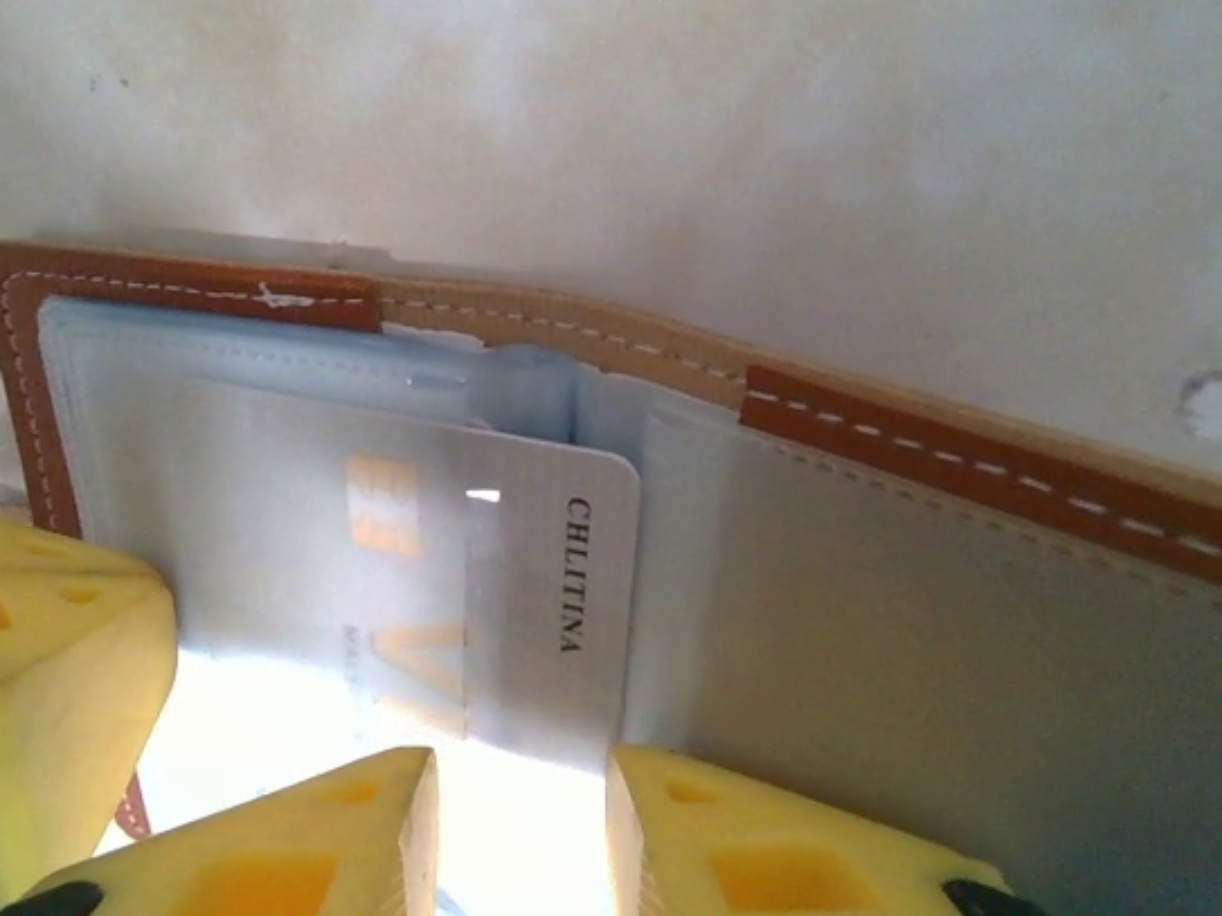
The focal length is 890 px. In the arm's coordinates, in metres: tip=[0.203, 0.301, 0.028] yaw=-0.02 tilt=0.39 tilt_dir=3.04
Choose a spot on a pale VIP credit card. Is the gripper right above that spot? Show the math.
Pale VIP credit card: pixel (424, 561)
Spot straight below the gripper: (544, 748)
Offset right in the picture ≈ -0.014 m
Offset up in the picture ≈ 0.021 m
Picture right, in the arm's axes = (cos(yaw), sin(yaw)) = (cos(-0.02), sin(-0.02)) = (1.000, -0.020)
Picture up, in the arm's axes = (-sin(yaw), cos(yaw)) = (0.020, 1.000)
Move = offset right × picture right + offset up × picture up = -0.014 × (1.000, -0.020) + 0.021 × (0.020, 1.000) = (-0.014, 0.021) m
New position = tip + move = (0.203, 0.301) + (-0.014, 0.021) = (0.189, 0.322) m
Distance to move = √((-0.014)² + 0.021²) = 0.025 m
Lined up (within 0.02 m)? 0.025 ≥ 0.02, so no
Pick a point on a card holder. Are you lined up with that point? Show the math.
Card holder: pixel (926, 613)
Spot straight below the gripper: (544, 748)
Offset right in the picture ≈ 0.034 m
Offset up in the picture ≈ 0.029 m
Picture right, in the arm's axes = (cos(yaw), sin(yaw)) = (cos(-0.02), sin(-0.02)) = (1.000, -0.020)
Picture up, in the arm's axes = (-sin(yaw), cos(yaw)) = (0.020, 1.000)
Move = offset right × picture right + offset up × picture up = 0.034 × (1.000, -0.020) + 0.029 × (0.020, 1.000) = (0.035, 0.028) m
New position = tip + move = (0.203, 0.301) + (0.035, 0.028) = (0.238, 0.329) m
Distance to move = √(0.035² + 0.028²) = 0.045 m
Lined up (within 0.02 m)? 0.045 ≥ 0.02, so no
